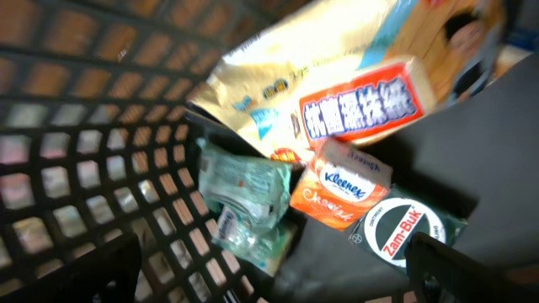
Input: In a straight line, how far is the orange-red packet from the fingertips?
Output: Looks like 10.5 centimetres.
